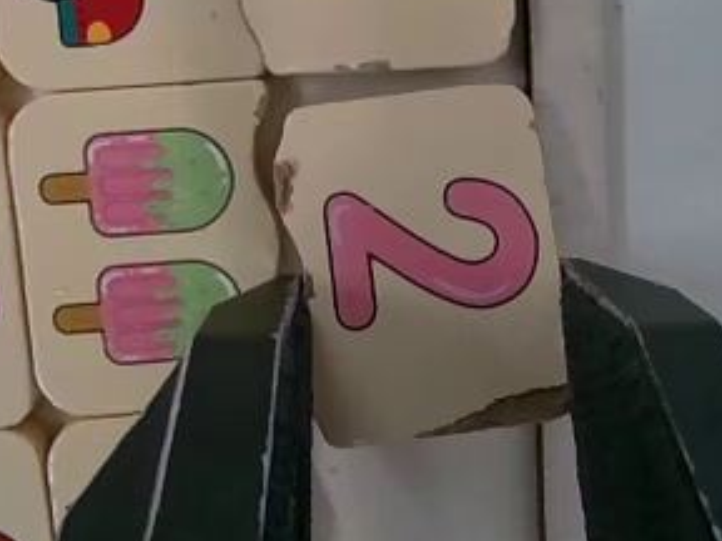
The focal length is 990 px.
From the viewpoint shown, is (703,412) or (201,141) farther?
(201,141)

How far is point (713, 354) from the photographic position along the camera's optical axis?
7.9 cm

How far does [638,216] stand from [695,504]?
50 millimetres

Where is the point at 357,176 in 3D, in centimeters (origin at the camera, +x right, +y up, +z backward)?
(0.0, 0.9, -9.7)

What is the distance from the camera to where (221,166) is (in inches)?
4.02

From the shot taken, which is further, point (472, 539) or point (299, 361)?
point (472, 539)

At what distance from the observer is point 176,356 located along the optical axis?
0.106m

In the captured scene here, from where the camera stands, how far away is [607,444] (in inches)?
3.43

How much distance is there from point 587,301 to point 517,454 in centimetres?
3.0

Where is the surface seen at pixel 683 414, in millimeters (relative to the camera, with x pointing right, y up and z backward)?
(24, -11, -73)

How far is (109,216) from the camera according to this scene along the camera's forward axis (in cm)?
10.2

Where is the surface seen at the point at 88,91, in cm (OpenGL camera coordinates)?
(-2.8, 1.9, -10.0)

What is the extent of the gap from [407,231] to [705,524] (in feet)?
0.138

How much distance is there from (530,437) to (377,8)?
5.2cm

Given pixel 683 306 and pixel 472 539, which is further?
pixel 472 539

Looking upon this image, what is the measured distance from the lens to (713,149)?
11.0 cm

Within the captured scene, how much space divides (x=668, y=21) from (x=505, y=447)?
0.051m

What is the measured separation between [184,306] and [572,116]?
47 mm

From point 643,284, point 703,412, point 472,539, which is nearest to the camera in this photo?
point 703,412

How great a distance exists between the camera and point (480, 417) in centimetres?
9.8

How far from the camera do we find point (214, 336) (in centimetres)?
8.4

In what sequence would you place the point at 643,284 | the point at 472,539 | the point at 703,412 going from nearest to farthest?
1. the point at 703,412
2. the point at 643,284
3. the point at 472,539

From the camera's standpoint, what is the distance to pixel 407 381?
0.321 ft
